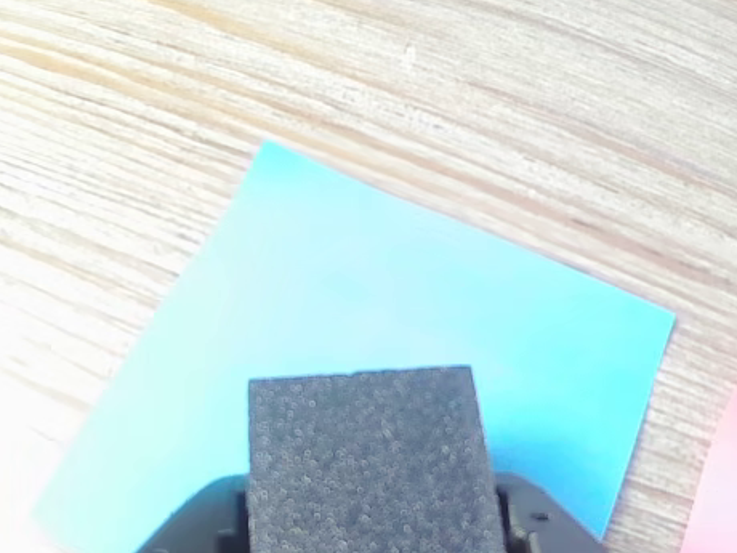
Prompt: Distance between the dark block @ (374, 499) and the blue paper @ (364, 314) please
(in centimeters) Answer in a sentence.
Response: They're about 6.0 cm apart.

Prompt: What's the depth to the dark block @ (374, 499), in centimeters? Answer in a sentence.
Response: Its depth is about 10.6 cm.

Prompt: At what distance from the camera does the blue paper @ (364, 314) appear, in centimeters? Answer in a sentence.
Response: The camera is 15.6 cm from the blue paper @ (364, 314).

